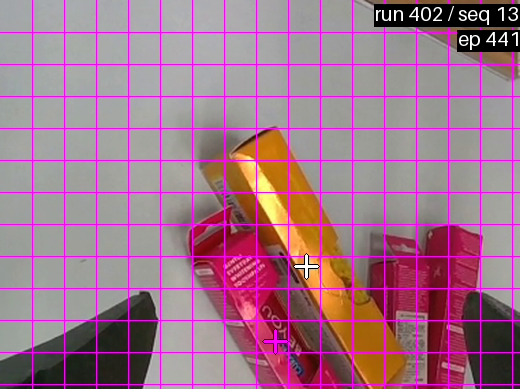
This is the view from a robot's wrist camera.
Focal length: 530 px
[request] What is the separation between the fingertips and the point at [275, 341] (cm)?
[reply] 19.0 cm
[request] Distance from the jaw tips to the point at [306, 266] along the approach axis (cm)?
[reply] 12.1 cm
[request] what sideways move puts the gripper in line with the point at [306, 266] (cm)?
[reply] left: 0.2 cm
